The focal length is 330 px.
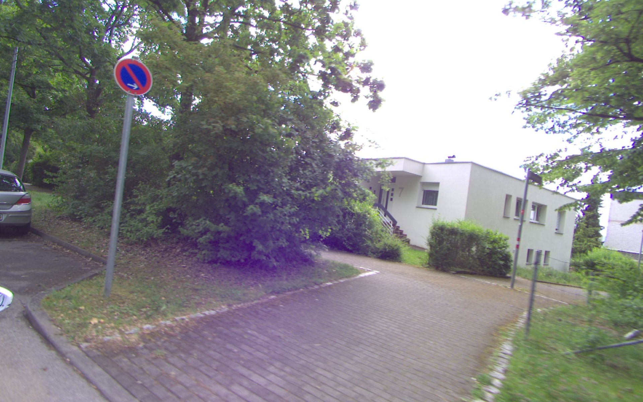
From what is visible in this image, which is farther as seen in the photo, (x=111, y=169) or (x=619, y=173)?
(x=619, y=173)

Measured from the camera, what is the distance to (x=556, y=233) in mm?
20438

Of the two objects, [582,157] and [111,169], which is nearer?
[111,169]

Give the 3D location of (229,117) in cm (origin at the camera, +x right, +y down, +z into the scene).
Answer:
(-148, -140, 522)

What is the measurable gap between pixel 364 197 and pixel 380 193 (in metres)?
11.6

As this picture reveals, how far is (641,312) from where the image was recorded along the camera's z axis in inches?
257

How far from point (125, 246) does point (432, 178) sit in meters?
13.3

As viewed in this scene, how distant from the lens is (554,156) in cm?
1082

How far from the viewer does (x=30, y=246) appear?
6.70 metres

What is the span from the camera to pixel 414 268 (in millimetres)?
9270

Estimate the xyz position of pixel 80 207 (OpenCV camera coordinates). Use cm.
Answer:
(-642, -6, 873)

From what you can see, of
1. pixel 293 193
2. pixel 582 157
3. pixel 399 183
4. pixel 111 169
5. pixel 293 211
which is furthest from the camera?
pixel 399 183

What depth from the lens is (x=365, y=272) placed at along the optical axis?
7.76 m

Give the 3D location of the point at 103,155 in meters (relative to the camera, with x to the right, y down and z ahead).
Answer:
(-5.53, -1.33, 8.35)

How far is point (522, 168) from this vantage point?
41.1 feet

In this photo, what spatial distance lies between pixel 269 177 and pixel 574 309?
6708 mm

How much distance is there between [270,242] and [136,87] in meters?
2.93

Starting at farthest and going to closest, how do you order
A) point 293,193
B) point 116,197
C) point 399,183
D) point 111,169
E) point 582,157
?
point 399,183
point 582,157
point 116,197
point 111,169
point 293,193

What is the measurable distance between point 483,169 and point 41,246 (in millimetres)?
15713

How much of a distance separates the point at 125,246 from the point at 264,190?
3.35 metres

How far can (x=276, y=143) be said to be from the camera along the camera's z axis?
564cm

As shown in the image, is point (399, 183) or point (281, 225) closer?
point (281, 225)

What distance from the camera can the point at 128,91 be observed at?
399 centimetres
